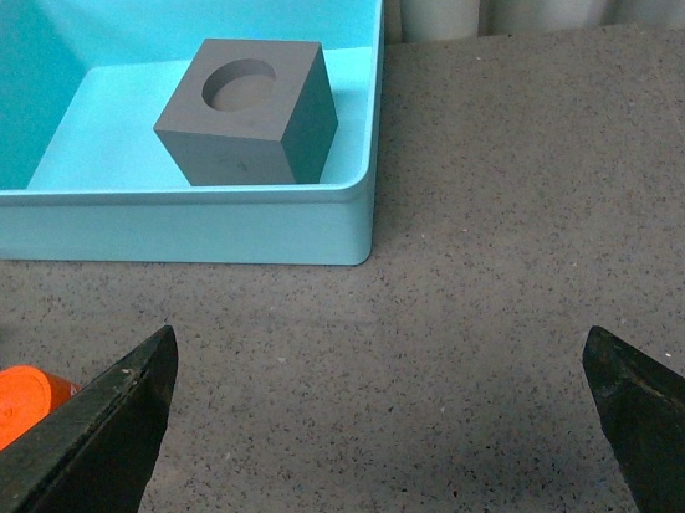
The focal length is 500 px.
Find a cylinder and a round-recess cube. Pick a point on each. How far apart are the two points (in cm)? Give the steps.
Cylinder: at (13, 415), depth ≈ 22.9 cm
Round-recess cube: at (249, 111), depth ≈ 30.7 cm
Difference across the image ≈ 18.8 cm
Depth difference = 30.7 − 22.9 = 7.8 cm
Total distance = √(difference across the image² + depth difference²) = √(18.8² + 7.8²) = 20.4 cm
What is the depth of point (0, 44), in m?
0.398
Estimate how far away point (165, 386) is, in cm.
9.2
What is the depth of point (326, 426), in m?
0.280
